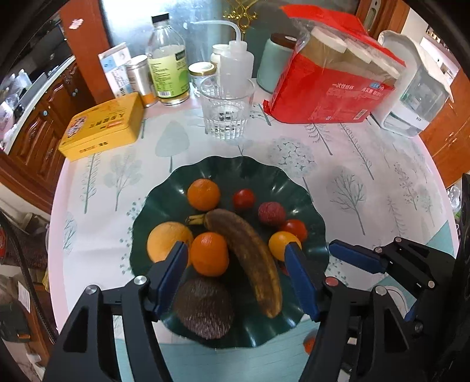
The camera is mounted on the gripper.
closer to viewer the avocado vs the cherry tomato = avocado
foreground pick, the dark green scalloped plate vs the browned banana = browned banana
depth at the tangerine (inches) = 6.6
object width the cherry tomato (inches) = 1.1
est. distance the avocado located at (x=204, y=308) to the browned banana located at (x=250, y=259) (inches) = 2.7
